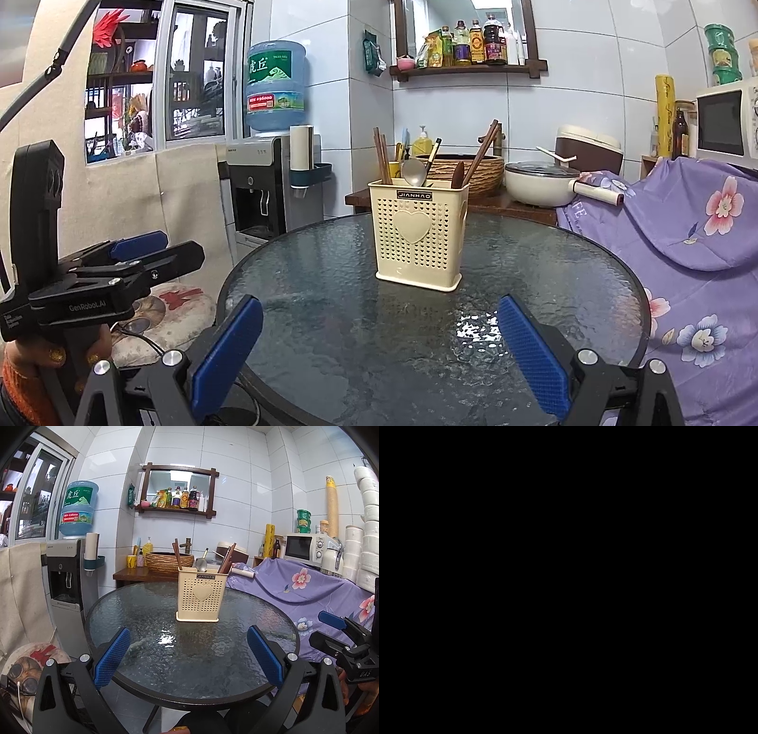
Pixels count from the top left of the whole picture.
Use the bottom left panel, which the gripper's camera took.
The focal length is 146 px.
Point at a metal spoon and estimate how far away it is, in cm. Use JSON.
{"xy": [201, 564], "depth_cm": 42.1}
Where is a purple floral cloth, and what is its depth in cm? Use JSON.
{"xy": [308, 587], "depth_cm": 69.4}
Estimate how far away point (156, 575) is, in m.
1.006
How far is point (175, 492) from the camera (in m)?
1.177
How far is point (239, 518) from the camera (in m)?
1.356
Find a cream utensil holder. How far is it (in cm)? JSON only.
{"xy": [200, 597], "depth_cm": 42.0}
